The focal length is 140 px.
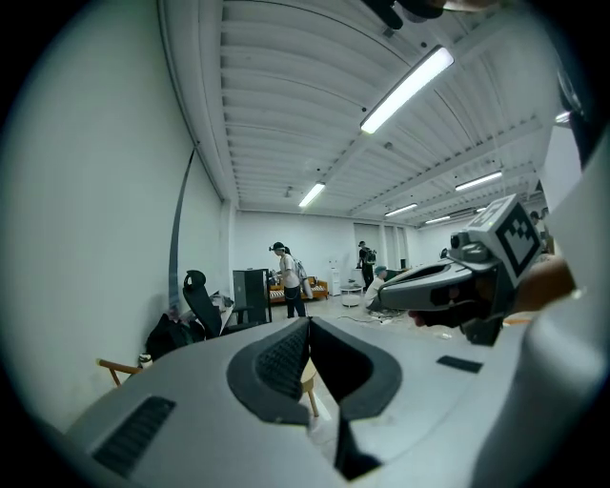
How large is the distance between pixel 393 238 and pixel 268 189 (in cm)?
498.7

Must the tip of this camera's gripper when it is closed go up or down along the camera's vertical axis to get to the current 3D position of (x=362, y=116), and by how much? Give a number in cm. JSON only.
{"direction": "up", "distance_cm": 171.5}

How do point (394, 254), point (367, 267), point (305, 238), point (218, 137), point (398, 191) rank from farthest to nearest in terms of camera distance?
1. point (394, 254)
2. point (305, 238)
3. point (367, 267)
4. point (398, 191)
5. point (218, 137)

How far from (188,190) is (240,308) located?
5.037ft

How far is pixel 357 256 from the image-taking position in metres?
5.07

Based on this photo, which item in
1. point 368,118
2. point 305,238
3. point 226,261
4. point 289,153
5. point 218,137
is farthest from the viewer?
point 305,238

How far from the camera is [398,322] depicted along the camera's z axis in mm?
2065

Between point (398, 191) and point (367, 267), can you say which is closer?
point (398, 191)

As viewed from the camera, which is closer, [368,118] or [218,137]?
[368,118]

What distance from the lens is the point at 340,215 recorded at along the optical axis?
16.430 ft

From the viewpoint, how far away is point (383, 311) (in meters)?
2.54

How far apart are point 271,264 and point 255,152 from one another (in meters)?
2.90

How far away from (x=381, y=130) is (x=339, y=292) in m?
4.27

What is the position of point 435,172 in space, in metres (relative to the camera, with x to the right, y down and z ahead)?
(2.585, -1.493, 2.176)

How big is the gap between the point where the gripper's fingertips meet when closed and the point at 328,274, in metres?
4.60

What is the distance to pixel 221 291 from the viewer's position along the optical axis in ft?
8.81

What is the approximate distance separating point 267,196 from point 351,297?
3509mm

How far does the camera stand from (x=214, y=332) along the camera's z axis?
3.216ft

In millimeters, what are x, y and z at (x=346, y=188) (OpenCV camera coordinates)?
(957, -1459, 3420)

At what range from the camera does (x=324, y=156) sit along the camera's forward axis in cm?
227.0

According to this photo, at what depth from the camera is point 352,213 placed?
500.1 cm

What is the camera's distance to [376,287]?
261.8 centimetres

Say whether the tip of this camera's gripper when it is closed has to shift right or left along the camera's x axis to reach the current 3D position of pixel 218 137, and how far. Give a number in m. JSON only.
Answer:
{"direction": "left", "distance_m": 1.213}

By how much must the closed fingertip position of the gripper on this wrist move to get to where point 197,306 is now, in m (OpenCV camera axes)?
(-0.934, 0.455, 0.862)

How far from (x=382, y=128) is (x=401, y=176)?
1.62 meters

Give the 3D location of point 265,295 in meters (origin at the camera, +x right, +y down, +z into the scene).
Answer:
(-0.733, 0.855, 2.309)

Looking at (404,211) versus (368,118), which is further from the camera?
(404,211)
